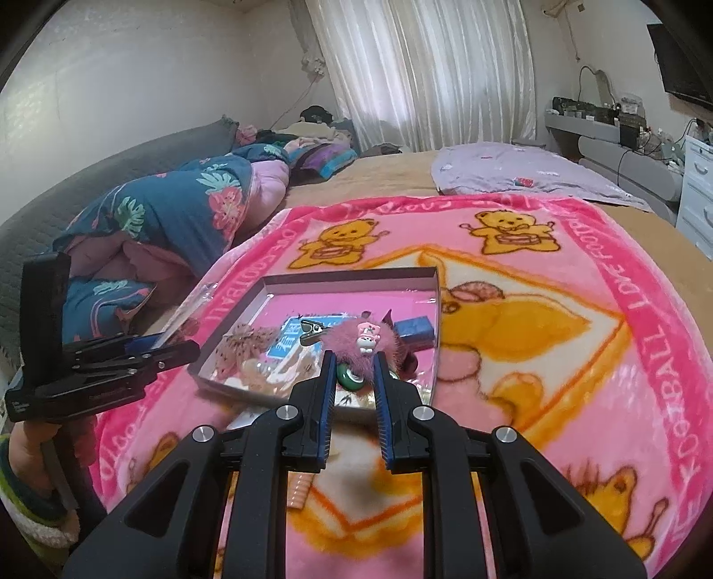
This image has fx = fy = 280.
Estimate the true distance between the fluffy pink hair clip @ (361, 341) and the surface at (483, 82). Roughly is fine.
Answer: 2.9 metres.
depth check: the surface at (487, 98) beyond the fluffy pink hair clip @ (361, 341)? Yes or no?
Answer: Yes.
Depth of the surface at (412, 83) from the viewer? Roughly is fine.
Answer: 2.0 metres.
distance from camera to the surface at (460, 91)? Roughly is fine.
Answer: 1.9 metres.
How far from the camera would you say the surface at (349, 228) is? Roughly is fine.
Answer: 0.6 metres.
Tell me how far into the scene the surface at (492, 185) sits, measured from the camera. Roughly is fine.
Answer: 0.7 metres.
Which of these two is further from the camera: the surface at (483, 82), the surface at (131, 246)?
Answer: The surface at (483, 82).
